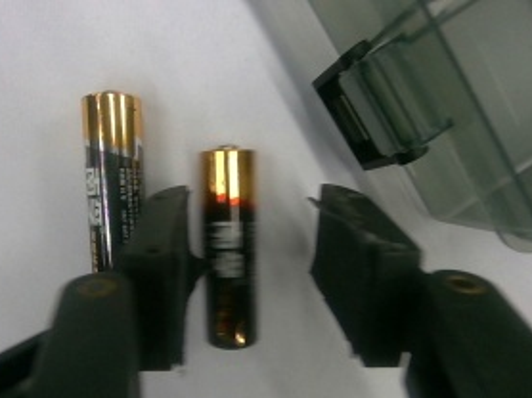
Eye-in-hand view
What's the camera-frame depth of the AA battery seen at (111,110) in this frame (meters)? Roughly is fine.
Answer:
0.10
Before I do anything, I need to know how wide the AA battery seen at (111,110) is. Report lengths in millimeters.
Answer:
12
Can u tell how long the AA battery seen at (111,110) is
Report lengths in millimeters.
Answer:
39
